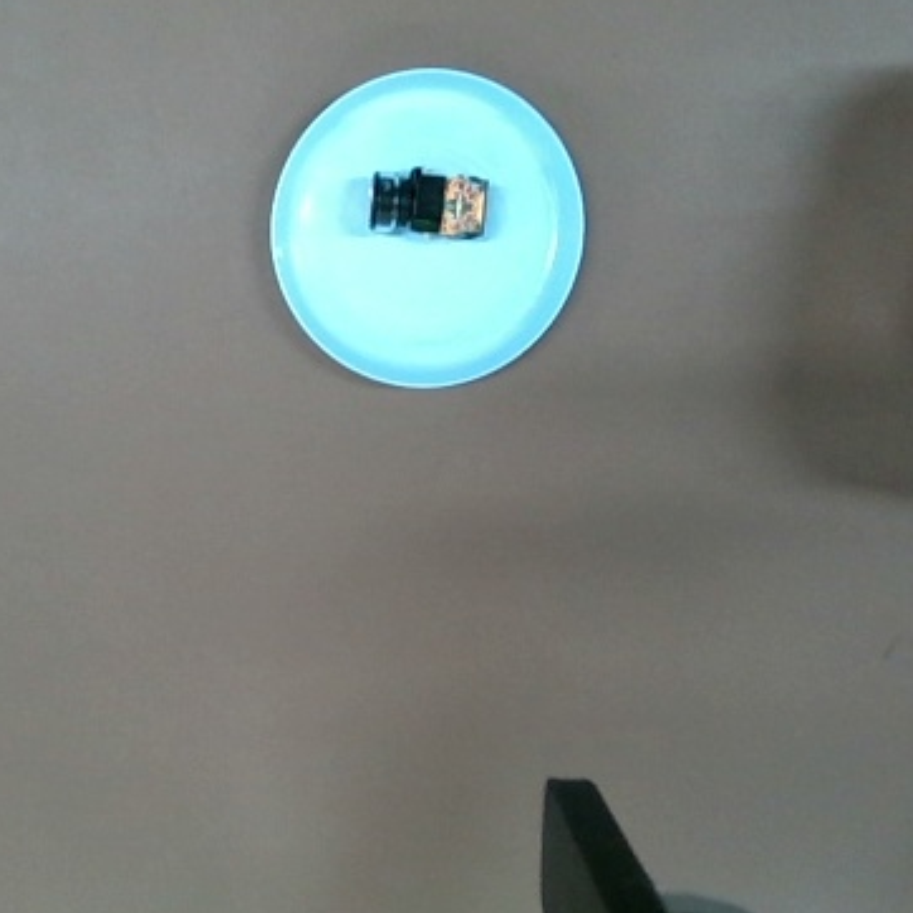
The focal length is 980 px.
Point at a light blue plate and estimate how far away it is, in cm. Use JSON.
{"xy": [424, 324], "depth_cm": 60.5}
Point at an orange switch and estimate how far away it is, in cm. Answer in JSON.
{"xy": [435, 208], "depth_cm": 56.6}
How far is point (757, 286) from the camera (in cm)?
59.9
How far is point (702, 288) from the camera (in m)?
0.601
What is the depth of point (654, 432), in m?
0.620
